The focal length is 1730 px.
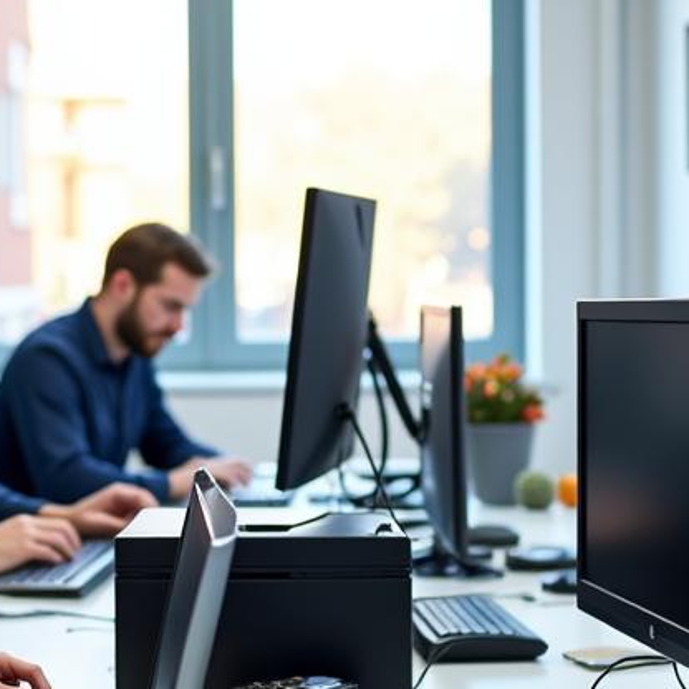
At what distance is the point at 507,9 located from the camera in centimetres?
506

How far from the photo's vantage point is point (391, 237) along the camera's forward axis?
5055 millimetres

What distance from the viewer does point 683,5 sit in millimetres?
4440

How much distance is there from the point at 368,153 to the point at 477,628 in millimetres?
3021

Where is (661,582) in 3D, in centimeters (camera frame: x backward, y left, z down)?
(-166, -30, 23)

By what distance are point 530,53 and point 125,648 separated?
3359 millimetres

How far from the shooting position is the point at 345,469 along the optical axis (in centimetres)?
403

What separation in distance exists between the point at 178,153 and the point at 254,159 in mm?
223

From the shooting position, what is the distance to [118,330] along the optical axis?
3.74 metres

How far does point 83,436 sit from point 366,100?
1830 mm

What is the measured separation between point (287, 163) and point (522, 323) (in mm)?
832

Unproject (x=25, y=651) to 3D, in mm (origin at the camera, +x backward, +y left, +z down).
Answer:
(-2154, 402, 388)

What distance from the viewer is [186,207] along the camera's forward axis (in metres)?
5.01

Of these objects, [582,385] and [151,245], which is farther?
[151,245]

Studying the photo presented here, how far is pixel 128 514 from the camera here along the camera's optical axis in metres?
2.98

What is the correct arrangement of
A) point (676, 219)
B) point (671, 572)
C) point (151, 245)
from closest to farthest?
1. point (671, 572)
2. point (151, 245)
3. point (676, 219)

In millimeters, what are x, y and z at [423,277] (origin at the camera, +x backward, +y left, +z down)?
(-5092, -228, -196)

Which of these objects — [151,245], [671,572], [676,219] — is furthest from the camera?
[676,219]

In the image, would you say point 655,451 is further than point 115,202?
No

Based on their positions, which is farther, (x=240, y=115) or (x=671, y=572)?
(x=240, y=115)

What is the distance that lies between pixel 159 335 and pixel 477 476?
76 centimetres

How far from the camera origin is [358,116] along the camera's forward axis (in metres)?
5.08

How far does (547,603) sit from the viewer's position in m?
2.54
